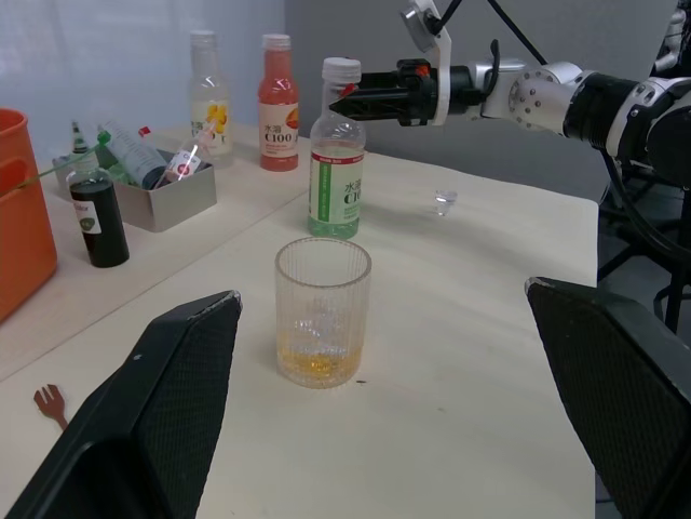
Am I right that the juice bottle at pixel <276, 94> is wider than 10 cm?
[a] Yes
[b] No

b

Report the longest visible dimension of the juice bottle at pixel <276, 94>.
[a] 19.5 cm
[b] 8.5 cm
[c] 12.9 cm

a

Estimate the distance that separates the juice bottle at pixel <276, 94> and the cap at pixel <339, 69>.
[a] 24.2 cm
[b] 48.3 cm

a

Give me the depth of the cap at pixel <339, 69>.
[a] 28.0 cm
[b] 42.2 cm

b

